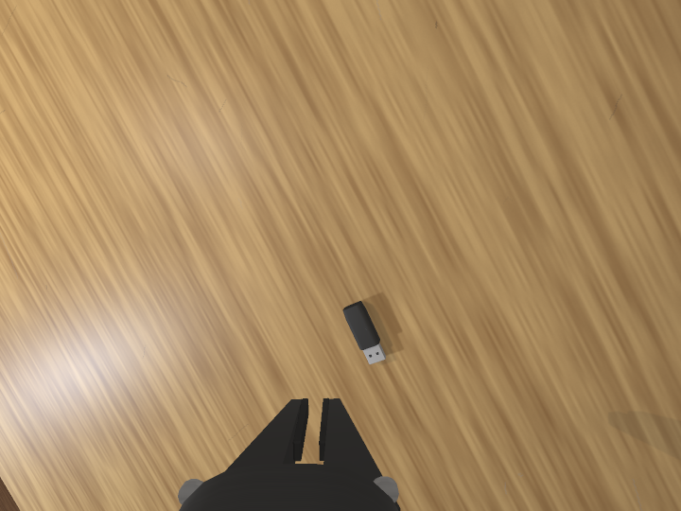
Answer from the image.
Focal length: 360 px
**camera to the USB stick @ <364, 331> distance pls
Options: 6 inches | 9 inches**
9 inches

**camera to the spot at <390, 178> distance pls
Options: 5 inches | 9 inches**
9 inches

**camera to the spot at <395, 453> distance pls
Options: 21 inches | 10 inches**
10 inches

